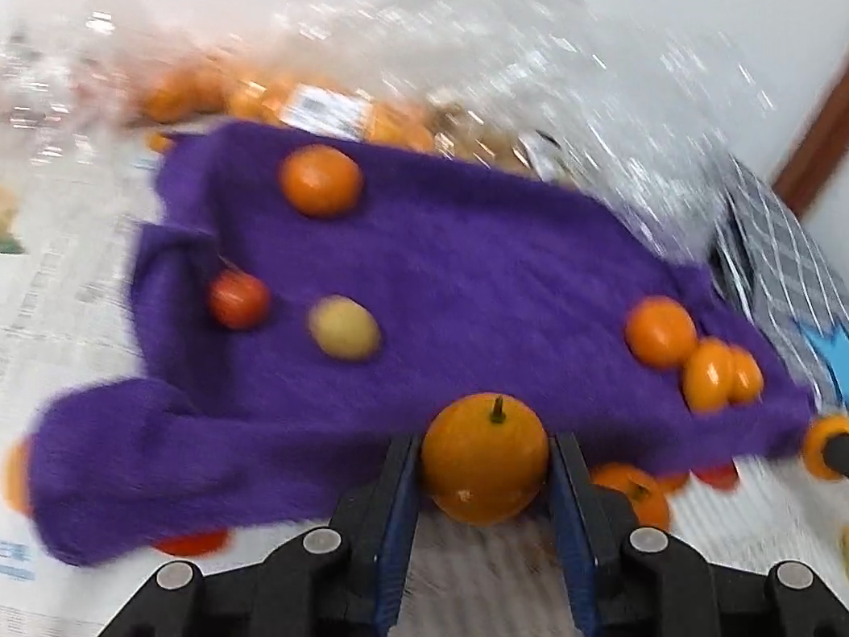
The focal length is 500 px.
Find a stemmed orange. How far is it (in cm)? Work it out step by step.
Location: (483, 456)
Edges: (422, 459), (547, 459)
Span in pixels = 547 - 422 = 125 px
True span ~ 2.9 cm
Distance from the camera = focal length * true span / span in pixels = 500 * 2.9 / 125 = 11.6 cm
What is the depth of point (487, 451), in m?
0.106
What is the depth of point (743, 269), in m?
0.403
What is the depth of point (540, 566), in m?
0.161
